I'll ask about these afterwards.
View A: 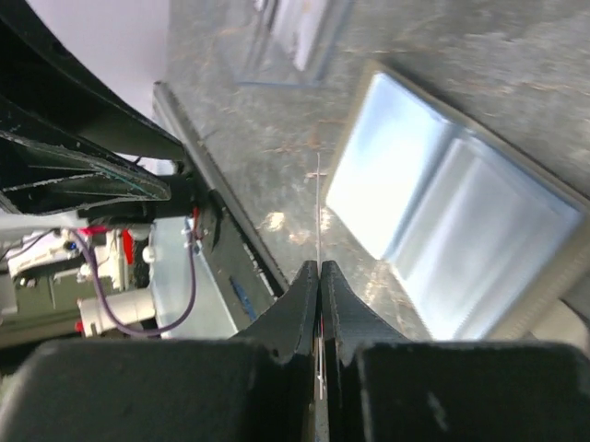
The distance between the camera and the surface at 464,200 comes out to 0.184 m.
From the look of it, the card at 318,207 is 0.320 m from the camera.
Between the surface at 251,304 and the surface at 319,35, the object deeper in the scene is the surface at 251,304.
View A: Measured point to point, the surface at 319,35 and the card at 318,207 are 0.128 m apart.
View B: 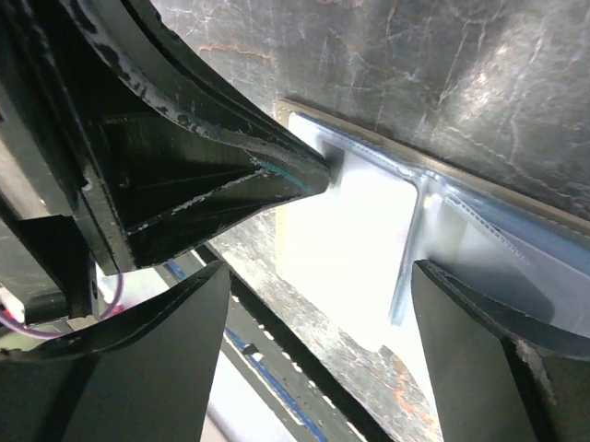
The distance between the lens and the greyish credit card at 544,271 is 0.111 m.
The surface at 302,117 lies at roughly 0.170 m from the camera.
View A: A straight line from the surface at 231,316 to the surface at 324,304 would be 0.437 m long.
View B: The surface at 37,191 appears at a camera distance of 0.083 m.
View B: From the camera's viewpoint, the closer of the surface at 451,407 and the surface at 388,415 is the surface at 451,407.
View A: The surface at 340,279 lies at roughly 0.119 m from the camera.
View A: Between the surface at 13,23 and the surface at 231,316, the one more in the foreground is the surface at 13,23.
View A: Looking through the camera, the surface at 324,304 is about 0.101 m away.
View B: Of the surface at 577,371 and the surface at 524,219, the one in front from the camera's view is the surface at 577,371.
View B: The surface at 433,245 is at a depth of 0.140 m.
